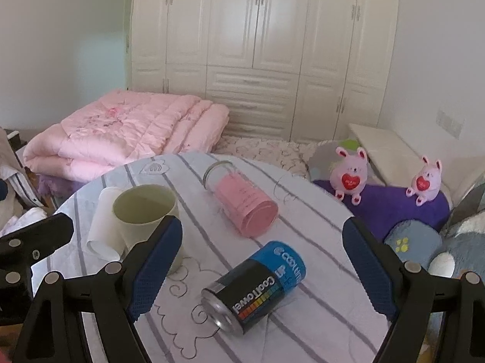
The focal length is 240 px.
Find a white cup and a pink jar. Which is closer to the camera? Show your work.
White cup: at (139, 208), depth ≈ 26.8 cm
Pink jar: at (247, 205), depth ≈ 32.8 cm
Compare the depths: 26.8 < 32.8
Answer: white cup
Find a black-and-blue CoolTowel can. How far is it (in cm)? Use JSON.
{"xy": [236, 300], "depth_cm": 19.4}
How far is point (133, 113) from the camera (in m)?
1.186
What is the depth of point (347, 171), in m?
0.673
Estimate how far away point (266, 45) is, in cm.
180.4
